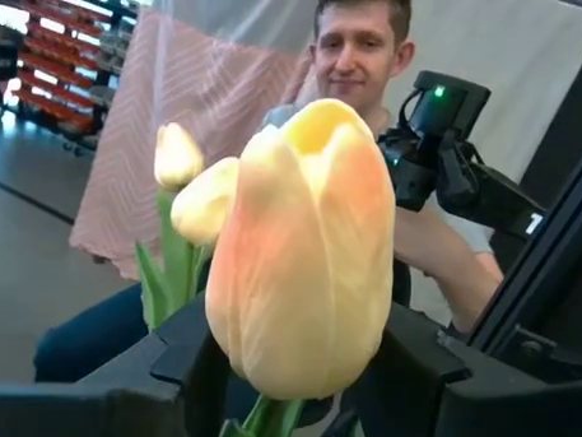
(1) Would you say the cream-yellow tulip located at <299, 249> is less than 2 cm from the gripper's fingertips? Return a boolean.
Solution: false
